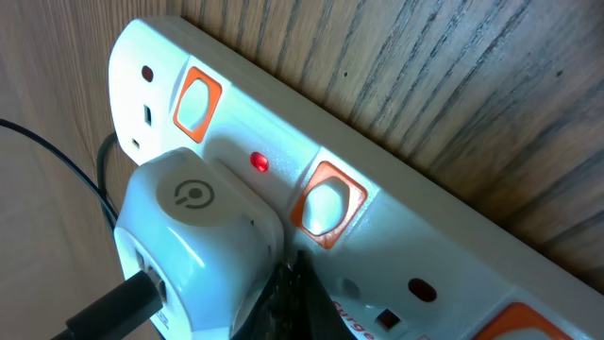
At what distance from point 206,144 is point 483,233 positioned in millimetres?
83

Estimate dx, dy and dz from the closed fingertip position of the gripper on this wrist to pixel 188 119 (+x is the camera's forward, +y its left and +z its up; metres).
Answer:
(0.007, 0.037, 0.051)

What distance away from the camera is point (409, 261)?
7.5cm

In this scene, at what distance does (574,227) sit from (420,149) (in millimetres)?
39

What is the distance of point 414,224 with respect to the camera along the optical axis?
73mm

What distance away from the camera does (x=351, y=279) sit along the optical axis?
8.6 centimetres

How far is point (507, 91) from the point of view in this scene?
0.222ft

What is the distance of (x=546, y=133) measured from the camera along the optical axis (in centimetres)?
6.7

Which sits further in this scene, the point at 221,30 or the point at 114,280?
the point at 114,280

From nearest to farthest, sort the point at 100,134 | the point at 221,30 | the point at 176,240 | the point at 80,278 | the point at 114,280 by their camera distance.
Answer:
the point at 176,240 < the point at 221,30 < the point at 100,134 < the point at 114,280 < the point at 80,278

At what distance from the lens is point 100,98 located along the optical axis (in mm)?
199

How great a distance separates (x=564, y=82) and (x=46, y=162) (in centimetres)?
46.3

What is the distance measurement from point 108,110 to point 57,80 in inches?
2.91

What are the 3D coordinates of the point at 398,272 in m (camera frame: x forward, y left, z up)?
(0.077, -0.025, -0.026)

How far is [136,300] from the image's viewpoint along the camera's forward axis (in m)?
0.072

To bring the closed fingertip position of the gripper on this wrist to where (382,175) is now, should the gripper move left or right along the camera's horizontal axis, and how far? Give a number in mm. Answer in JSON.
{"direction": "right", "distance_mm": 22}

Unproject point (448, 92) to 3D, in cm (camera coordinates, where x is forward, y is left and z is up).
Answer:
(7.5, -3.7, 1.9)

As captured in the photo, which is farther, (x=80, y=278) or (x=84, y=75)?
(x=80, y=278)

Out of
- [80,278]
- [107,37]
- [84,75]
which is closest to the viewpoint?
[107,37]

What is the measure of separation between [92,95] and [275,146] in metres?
0.183

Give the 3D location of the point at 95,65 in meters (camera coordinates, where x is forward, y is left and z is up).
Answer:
(0.183, 0.123, 0.062)

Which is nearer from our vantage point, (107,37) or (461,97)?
(461,97)

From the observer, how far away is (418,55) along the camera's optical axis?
0.248ft

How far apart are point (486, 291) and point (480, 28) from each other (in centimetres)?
5.8

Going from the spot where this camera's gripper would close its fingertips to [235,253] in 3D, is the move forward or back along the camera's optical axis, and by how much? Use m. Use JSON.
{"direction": "back", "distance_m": 0.024}

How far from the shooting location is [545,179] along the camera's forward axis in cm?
7.0

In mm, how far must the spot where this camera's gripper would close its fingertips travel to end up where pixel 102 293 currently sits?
550
